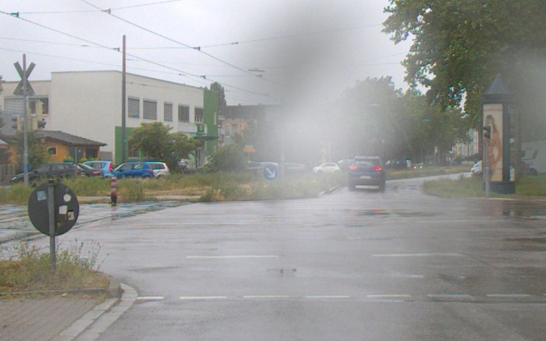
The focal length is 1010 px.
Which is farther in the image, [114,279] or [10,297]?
[114,279]

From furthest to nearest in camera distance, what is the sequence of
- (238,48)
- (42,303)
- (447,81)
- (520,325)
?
(447,81), (238,48), (42,303), (520,325)

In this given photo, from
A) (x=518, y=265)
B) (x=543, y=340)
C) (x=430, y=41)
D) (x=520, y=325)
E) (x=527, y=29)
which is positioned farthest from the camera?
(x=430, y=41)

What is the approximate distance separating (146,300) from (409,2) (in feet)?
151

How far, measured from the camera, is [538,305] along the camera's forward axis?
10581mm

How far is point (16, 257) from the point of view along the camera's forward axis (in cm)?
1129

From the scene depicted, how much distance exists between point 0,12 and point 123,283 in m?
3.39

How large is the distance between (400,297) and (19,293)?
4135mm

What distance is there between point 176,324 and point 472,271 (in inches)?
227

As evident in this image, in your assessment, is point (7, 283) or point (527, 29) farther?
point (527, 29)

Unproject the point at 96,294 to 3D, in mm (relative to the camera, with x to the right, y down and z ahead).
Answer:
(-1876, 1257, 10728)

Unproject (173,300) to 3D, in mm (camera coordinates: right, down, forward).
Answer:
(-1051, 1302, 10632)

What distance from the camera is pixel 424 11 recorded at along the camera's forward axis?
51129 millimetres

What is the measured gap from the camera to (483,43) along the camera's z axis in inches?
1954

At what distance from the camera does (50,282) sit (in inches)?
438

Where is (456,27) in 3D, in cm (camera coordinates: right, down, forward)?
(925, -685, 5065)

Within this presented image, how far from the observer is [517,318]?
31.8 ft

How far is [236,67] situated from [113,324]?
89.0 feet

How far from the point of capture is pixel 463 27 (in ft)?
162

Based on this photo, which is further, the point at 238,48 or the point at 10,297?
the point at 238,48

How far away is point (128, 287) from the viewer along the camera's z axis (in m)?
11.7

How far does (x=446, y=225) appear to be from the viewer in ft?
68.6

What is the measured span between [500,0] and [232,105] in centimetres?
1982
